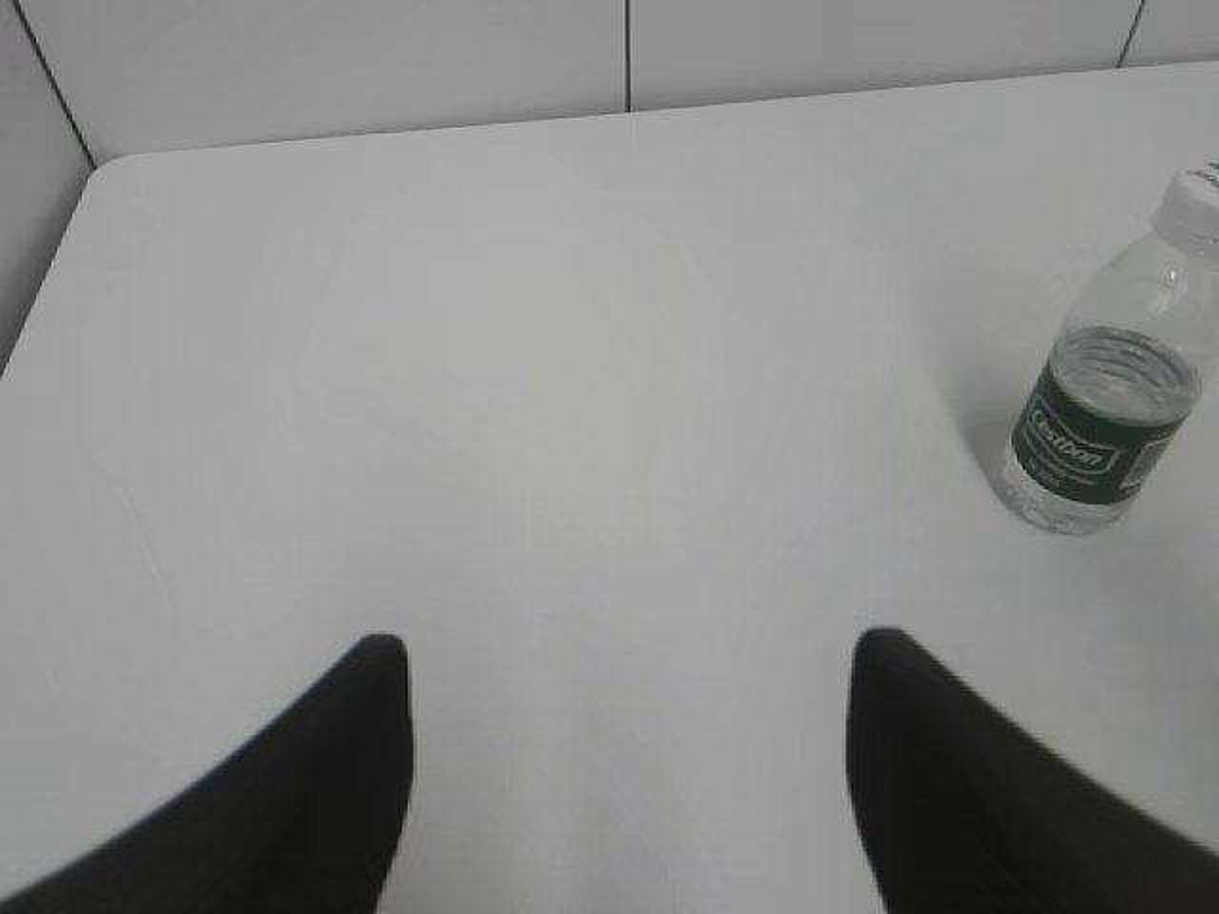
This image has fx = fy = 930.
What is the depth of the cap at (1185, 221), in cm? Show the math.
Real size ≈ 3.1 cm
Edge pixels: (1185, 170), (1185, 252)
Size in the image = 252 - 170 = 82 px
Depth = focal length * real size / size in the image = 930 * 3.1 / 82 = 35.2 cm
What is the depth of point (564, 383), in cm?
51.3
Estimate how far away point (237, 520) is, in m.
0.456
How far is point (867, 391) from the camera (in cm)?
50.2
